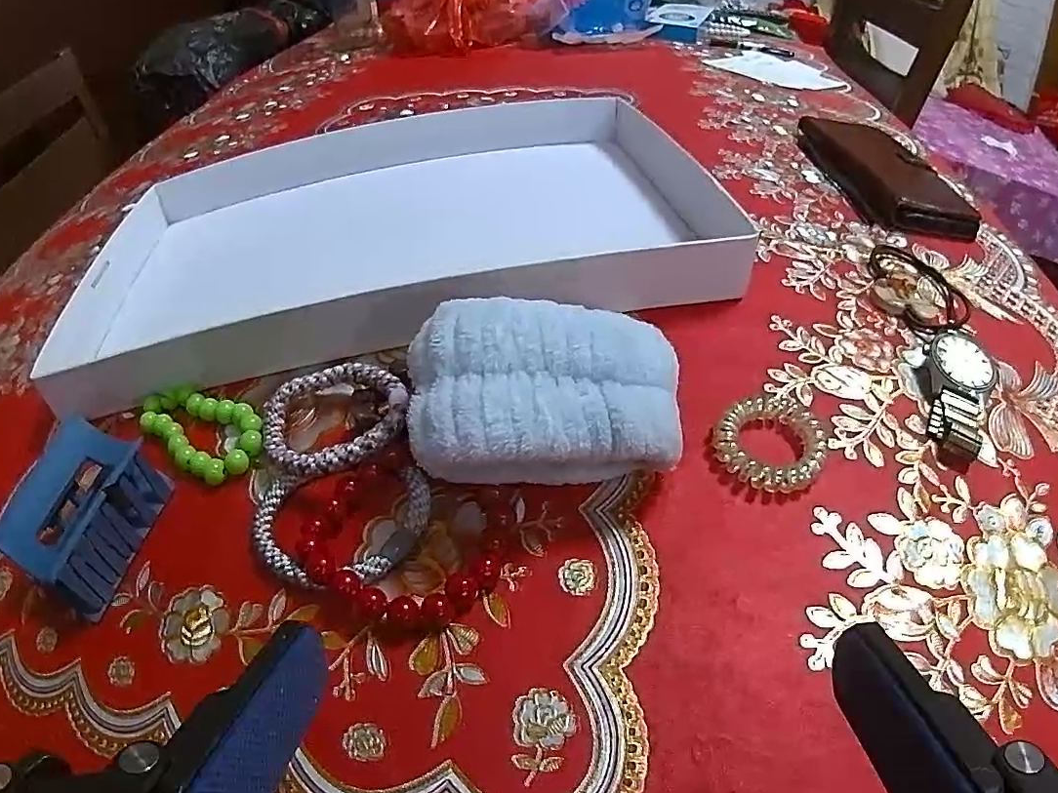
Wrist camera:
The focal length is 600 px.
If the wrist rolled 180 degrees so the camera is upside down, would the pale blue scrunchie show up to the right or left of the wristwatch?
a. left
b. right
b

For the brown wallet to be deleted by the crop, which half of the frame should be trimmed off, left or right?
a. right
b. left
a

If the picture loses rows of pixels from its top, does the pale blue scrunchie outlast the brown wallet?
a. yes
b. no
a

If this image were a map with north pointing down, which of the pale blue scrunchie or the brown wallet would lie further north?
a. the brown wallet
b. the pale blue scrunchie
b

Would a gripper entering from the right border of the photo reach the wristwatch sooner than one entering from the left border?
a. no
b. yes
b

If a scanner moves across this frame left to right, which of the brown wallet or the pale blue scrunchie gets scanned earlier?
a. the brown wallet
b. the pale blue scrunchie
b

